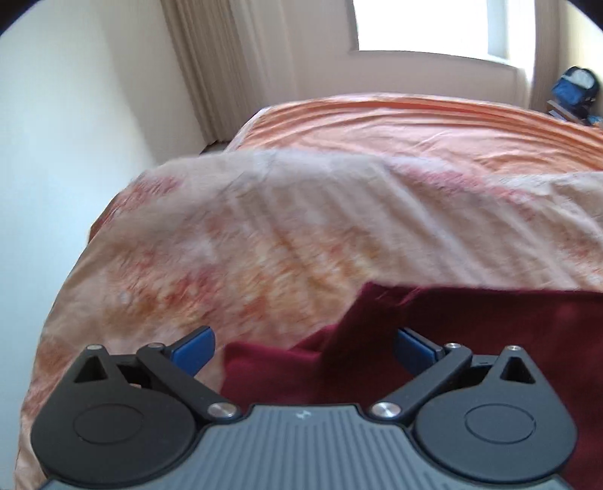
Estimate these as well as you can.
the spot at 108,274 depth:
11.1 inches
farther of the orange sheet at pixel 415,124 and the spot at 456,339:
the orange sheet at pixel 415,124
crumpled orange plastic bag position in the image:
no crumpled orange plastic bag in this image
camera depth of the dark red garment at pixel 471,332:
6.9 inches
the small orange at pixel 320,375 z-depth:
can't see any small orange
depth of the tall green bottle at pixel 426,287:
no tall green bottle visible
